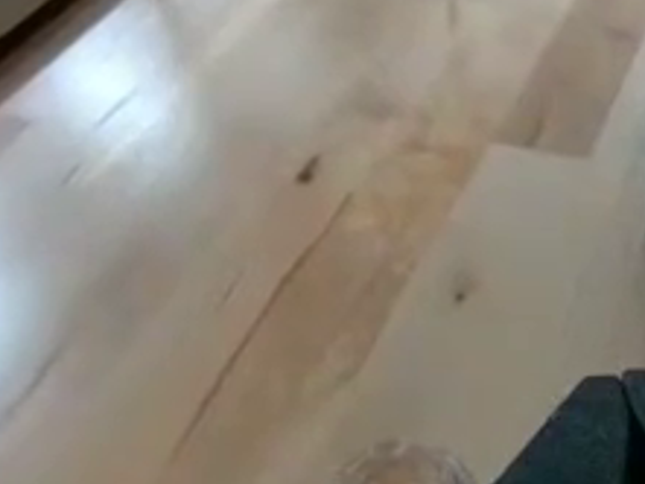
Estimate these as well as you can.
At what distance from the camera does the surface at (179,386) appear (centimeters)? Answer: It's about 34.9cm away.
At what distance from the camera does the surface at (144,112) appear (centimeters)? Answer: It's about 48.1cm away.
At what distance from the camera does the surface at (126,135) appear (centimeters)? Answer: It's about 46.9cm away.
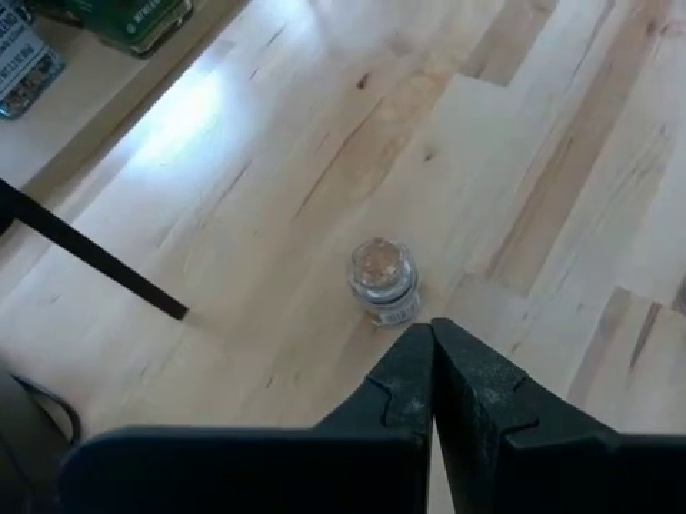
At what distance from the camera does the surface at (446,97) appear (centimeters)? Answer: It's about 37.6cm away.
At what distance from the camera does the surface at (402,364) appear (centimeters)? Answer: It's about 7.9cm away.
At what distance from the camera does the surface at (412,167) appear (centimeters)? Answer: It's about 35.3cm away.
